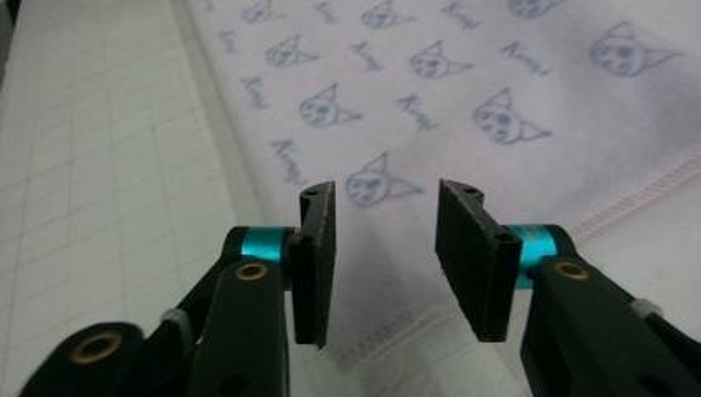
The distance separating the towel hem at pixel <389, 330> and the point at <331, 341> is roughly 2.0 cm.
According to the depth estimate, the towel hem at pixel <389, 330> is 12.3 cm from the camera.
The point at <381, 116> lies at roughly 18.0 cm from the camera.
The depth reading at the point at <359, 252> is 14.1 cm.
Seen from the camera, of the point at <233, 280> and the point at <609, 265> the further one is the point at <609, 265>.
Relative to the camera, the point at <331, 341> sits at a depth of 12.4 cm.
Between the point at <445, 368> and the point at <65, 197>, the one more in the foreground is the point at <445, 368>.
